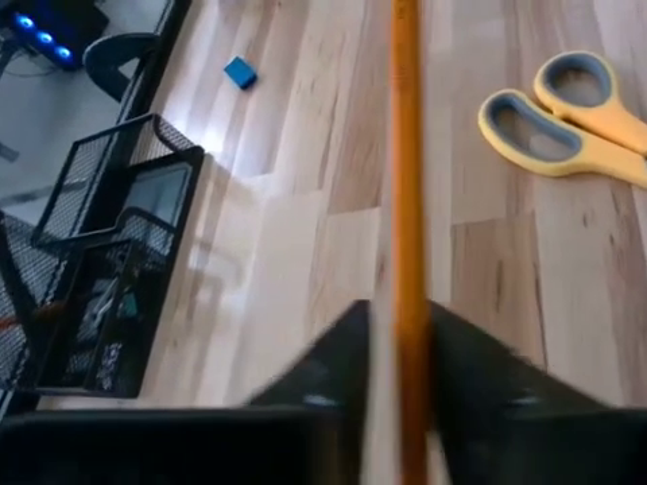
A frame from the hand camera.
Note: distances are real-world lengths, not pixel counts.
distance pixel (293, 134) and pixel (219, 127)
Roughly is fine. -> around 9 cm
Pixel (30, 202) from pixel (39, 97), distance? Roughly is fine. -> around 110 cm
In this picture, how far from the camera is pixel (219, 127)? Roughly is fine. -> around 39 cm
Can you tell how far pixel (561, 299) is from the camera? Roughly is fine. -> around 19 cm
